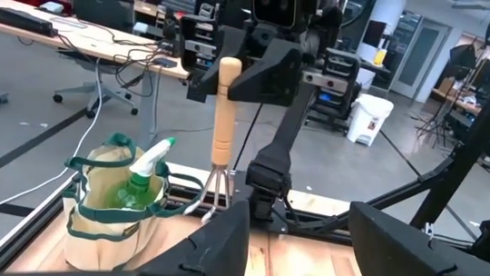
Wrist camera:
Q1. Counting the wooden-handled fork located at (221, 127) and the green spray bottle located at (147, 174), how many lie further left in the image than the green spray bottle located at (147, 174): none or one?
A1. none

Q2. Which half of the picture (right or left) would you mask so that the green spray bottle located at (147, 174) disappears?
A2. left

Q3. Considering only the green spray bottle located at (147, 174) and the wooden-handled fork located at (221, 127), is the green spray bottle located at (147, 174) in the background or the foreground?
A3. the background

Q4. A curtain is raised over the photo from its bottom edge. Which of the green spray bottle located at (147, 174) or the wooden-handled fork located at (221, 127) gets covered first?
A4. the green spray bottle

